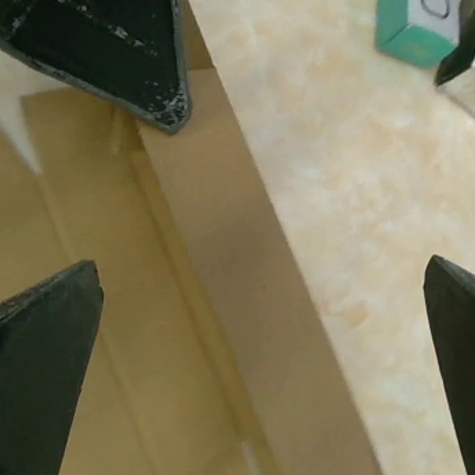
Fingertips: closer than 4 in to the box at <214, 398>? No
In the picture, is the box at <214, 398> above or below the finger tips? Below
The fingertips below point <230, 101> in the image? Yes
